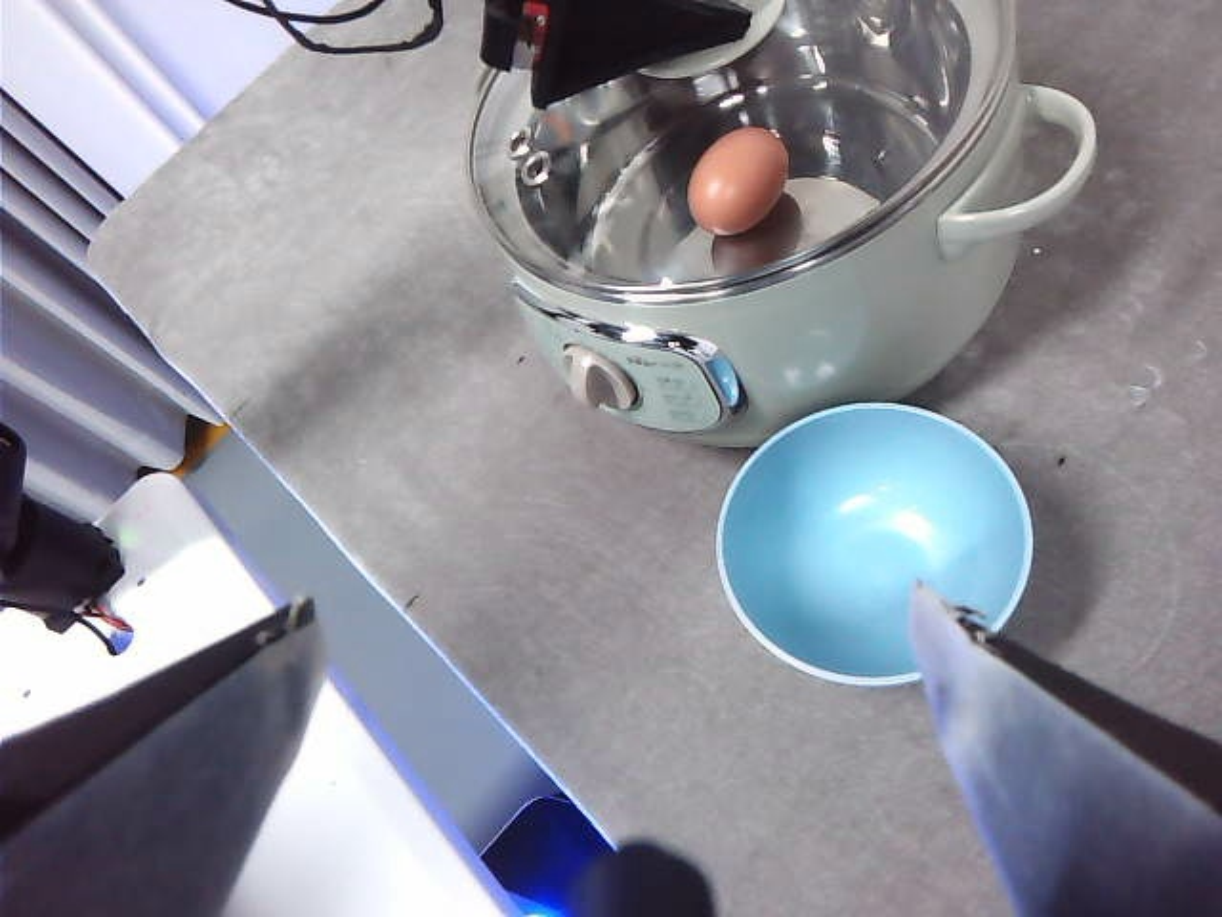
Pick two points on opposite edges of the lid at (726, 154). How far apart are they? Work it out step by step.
True size: about 21.9 cm
Edges: (485, 214), (1004, 85)
Size in the image = sqrt((1004 - 485)^2 + (214 - 85)^2) = 535 px
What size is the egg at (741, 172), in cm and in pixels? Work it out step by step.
True size: about 5.4 cm
Edges: (712, 232), (764, 128)
Size in the image = sqrt((764 - 712)^2 + (232 - 128)^2) = 116 px
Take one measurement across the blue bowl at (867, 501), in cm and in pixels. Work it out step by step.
True size: about 12.0 cm
Edges: (743, 620), (1001, 459)
Size in the image = sqrt((1001 - 743)^2 + (620 - 459)^2) = 304 px
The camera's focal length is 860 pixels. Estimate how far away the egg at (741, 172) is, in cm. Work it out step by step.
Distance = focal length * true size / size in the image = 860 * 5.4 / 116 = 40.0 cm
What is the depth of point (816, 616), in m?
0.378
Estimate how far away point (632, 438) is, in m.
0.471
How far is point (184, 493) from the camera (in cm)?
57.4
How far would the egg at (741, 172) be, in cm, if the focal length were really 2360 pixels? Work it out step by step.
Distance = focal length * true size / size in the image = 2360 * 5.4 / 116 = 109.9 cm
